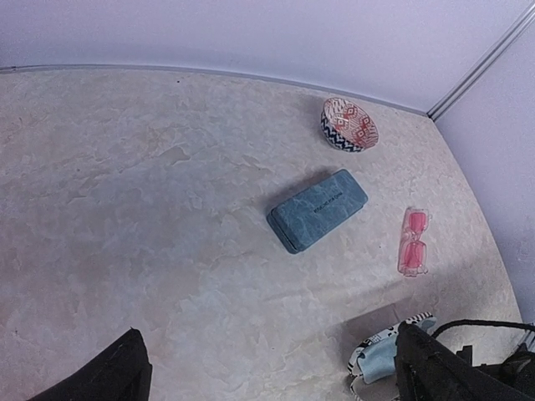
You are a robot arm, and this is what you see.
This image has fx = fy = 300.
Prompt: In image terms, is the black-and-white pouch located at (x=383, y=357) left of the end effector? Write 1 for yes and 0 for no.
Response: 0

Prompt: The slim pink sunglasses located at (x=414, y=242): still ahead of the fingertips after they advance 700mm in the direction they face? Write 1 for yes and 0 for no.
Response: 0

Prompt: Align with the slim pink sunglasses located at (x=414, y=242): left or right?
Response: Right.

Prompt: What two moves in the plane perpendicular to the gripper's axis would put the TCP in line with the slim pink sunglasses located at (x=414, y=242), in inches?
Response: Right 10in, down 7in.

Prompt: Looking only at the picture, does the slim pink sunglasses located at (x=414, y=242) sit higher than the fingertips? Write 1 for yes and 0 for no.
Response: 1.

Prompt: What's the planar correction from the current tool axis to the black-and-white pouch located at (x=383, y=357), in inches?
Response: Right 6in, down 9in.

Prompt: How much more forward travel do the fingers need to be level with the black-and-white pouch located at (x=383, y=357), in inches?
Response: 5in.

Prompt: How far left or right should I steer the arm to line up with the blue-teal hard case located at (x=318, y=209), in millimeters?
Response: Right 67mm.

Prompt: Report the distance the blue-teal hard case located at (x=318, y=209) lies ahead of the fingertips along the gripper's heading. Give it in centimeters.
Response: 29cm.

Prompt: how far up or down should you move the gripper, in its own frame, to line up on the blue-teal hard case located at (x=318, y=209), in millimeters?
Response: Down 97mm.

